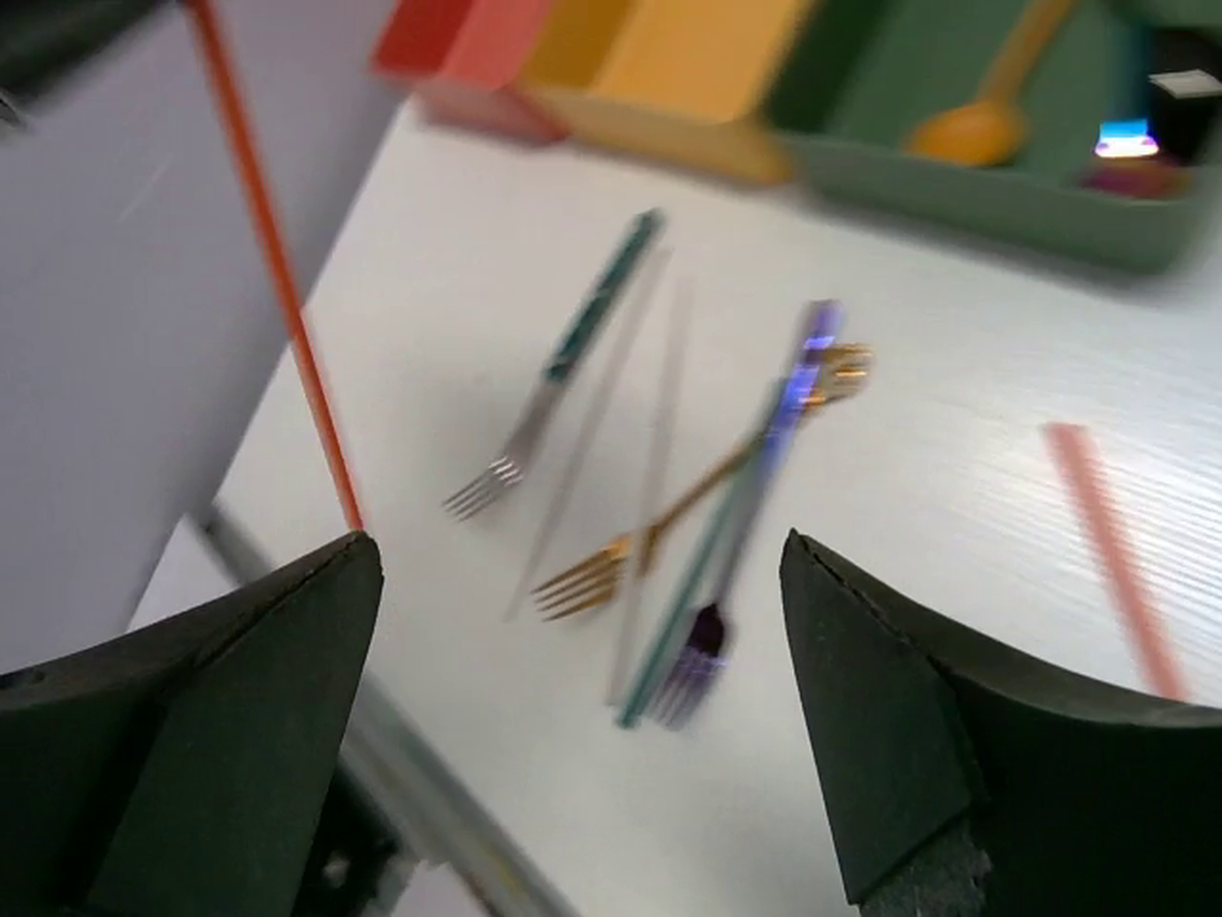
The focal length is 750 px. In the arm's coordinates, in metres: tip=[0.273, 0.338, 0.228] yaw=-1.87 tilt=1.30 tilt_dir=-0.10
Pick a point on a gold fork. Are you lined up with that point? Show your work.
Gold fork: at (587, 583)
Where the gripper would land, going straight down: (886, 651)
Gap right in the picture ≈ -0.155 m
Gap up in the picture ≈ 0.044 m
Picture right, in the arm's axes = (cos(yaw), sin(yaw)) = (cos(-1.87), sin(-1.87)) = (-0.295, -0.956)
Picture up, in the arm's axes = (-sin(yaw), cos(yaw)) = (0.956, -0.295)
Move = gap right · picture right + gap up · picture up = -0.155 · (-0.295, -0.956) + 0.044 · (0.956, -0.295) = (0.088, 0.135) m
New position = tip + move = (0.273, 0.338) + (0.088, 0.135) = (0.361, 0.473) m
Distance to move = √(0.088² + 0.135²) = 0.161 m
Lined up (within 0.02 m)? 0.161 ≥ 0.02, so no
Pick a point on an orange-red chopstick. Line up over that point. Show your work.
Orange-red chopstick: at (1072, 444)
Where the gripper would land, going straight down: (886, 651)
Gap right in the picture ≈ 0.081 m
Gap up in the picture ≈ 0.074 m
Picture right, in the arm's axes = (cos(yaw), sin(yaw)) = (cos(-1.87), sin(-1.87)) = (-0.295, -0.956)
Picture up, in the arm's axes = (-sin(yaw), cos(yaw)) = (0.956, -0.295)
Move = gap right · picture right + gap up · picture up = 0.081 · (-0.295, -0.956) + 0.074 · (0.956, -0.295) = (0.047, -0.099) m
New position = tip + move = (0.273, 0.338) + (0.047, -0.099) = (0.320, 0.239) m
Distance to move = √(0.047² + (-0.099)²) = 0.110 m
Lined up to begin with (within 0.02 m)? 0.110 ≥ 0.02, so no
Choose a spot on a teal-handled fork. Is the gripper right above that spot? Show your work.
Teal-handled fork: at (506, 469)
Where the gripper would land, going straight down: (886, 651)
Gap right in the picture ≈ -0.214 m
Gap up in the picture ≈ 0.121 m
Picture right, in the arm's axes = (cos(yaw), sin(yaw)) = (cos(-1.87), sin(-1.87)) = (-0.295, -0.956)
Picture up, in the arm's axes = (-sin(yaw), cos(yaw)) = (0.956, -0.295)
Move = gap right · picture right + gap up · picture up = -0.214 · (-0.295, -0.956) + 0.121 · (0.956, -0.295) = (0.179, 0.169) m
New position = tip + move = (0.273, 0.338) + (0.179, 0.169) = (0.452, 0.507) m
Distance to move = √(0.179² + 0.169²) = 0.246 m
Lined up (within 0.02 m)? 0.246 ≥ 0.02, so no
